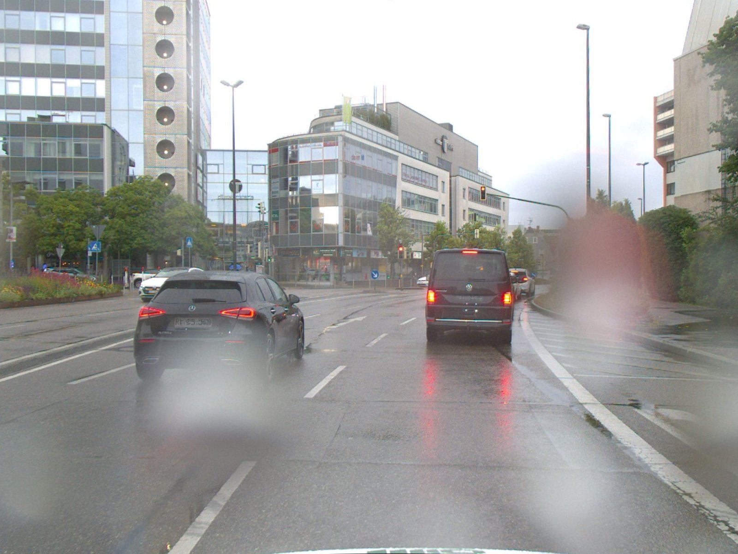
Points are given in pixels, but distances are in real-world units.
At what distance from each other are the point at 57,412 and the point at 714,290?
82.9 ft

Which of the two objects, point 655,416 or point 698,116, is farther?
point 698,116

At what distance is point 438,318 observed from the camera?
1543cm

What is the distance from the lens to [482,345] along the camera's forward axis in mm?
15259

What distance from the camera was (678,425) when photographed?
24.5 feet

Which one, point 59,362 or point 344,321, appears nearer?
point 59,362

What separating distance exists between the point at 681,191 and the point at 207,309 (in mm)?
31355

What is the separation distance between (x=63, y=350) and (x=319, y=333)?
5.86 metres

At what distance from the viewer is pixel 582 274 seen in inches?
915

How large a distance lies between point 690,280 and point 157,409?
2629 centimetres

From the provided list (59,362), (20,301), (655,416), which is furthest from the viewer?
(20,301)

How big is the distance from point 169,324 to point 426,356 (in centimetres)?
515

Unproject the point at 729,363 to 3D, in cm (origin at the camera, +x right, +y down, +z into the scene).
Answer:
(596, 136, 1217)

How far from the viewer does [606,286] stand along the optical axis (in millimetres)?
21120

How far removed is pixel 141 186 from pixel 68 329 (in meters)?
62.0

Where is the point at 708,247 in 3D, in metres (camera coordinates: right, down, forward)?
(13.03, -1.08, 28.26)

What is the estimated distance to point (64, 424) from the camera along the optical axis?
737cm

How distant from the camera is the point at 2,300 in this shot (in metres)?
25.2

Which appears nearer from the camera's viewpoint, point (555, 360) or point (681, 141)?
point (555, 360)

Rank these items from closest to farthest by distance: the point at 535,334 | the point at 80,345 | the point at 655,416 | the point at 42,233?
the point at 655,416 → the point at 80,345 → the point at 535,334 → the point at 42,233

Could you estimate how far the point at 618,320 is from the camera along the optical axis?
778 inches

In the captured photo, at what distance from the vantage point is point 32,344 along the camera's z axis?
14.4 metres

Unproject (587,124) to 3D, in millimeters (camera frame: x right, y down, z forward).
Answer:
(10473, -6927, 35332)
